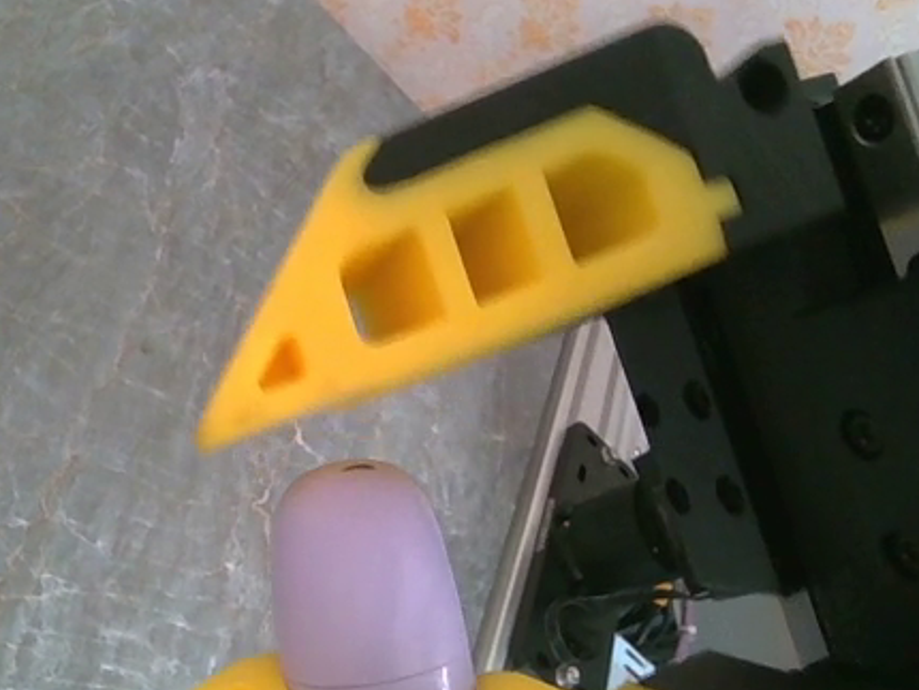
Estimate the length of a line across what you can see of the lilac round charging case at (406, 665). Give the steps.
Physical span: about 1.8 cm
Opposite edges: (290, 686), (471, 654)
Span in pixels = sqrt((471 - 290)^2 + (686 - 654)^2) = 184 px
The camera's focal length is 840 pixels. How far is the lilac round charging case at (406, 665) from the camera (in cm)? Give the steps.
Depth = focal length * physical span / span in pixels = 840 * 1.8 / 184 = 8.2 cm
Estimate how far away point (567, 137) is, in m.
0.091
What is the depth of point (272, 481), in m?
0.405
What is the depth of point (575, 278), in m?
0.089
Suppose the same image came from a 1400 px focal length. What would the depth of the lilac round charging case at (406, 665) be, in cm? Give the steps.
Depth = focal length * physical span / span in pixels = 1400 * 1.8 / 184 = 13.7 cm
